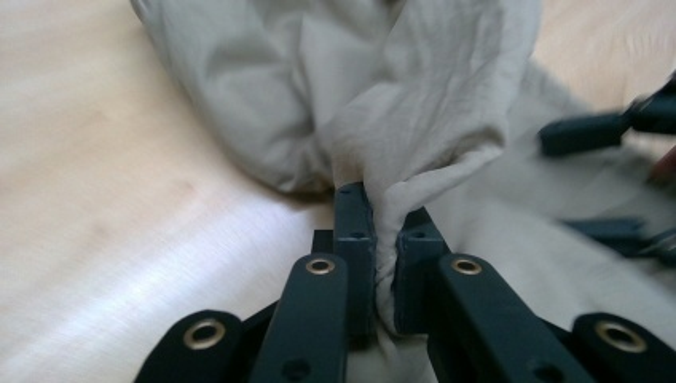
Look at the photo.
Find the distance between the surface at (166,142) and the surface at (39,342). (Unit: cm) Just the number.

10.2

Camera distance of the surface at (80,64) in cm? Just the number.

20.2

What's the distance to the surface at (402,197) from the camera position in cm? Just the number.

9.1

Is the surface at (39,342) more in the foreground than the surface at (624,19)?

yep

what's the real distance the surface at (620,241) to the surface at (624,19)
(Unit: cm) Just the number.

24.8

How far back from the lens is the surface at (620,241) in cm? Just the number.

15.1

What distance separates the surface at (402,197) from the surface at (80,64) in cm? Just the number.

21.6

Tell me the distance from the viewpoint to the surface at (166,142). (Unit: cm) Just the number.

18.5

